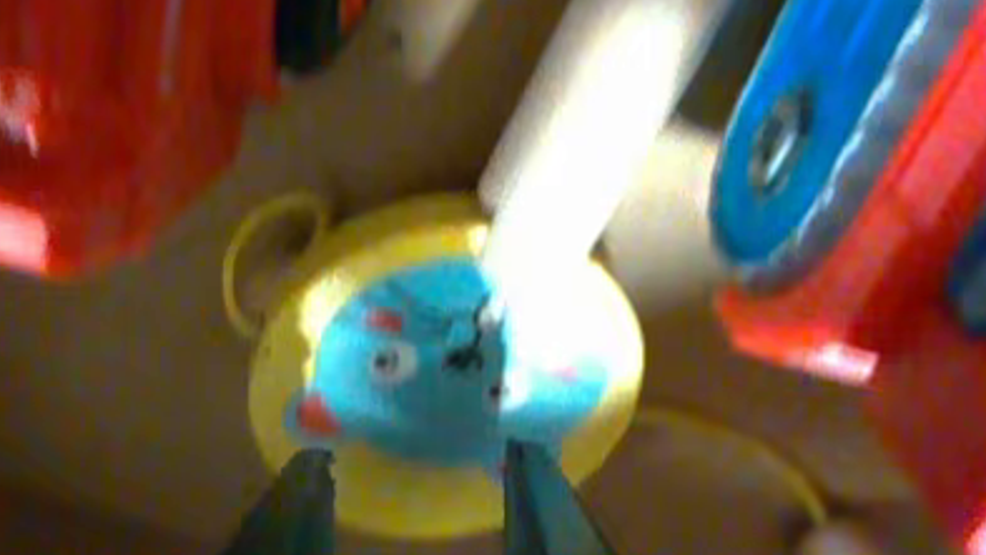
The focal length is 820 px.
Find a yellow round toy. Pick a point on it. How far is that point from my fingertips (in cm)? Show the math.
Where the fingertips would meet: at (392, 492), depth ≈ 9.5 cm
Yellow round toy: at (405, 375), depth ≈ 10.0 cm
Forward = object depth - fingertip depth = 10.0 - 9.5 = 0.5 cm
Right of the fingertips ≈ 0.2 cm
Down from the fingertips ≈ -1.2 cm
Straight-line distance = √(forward² + right² + down²) = √(0.5² + 0.2² + (-1.2)²) = 1.3 cm
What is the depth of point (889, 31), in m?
0.066
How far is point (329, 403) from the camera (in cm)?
10.2
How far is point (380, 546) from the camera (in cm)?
12.9
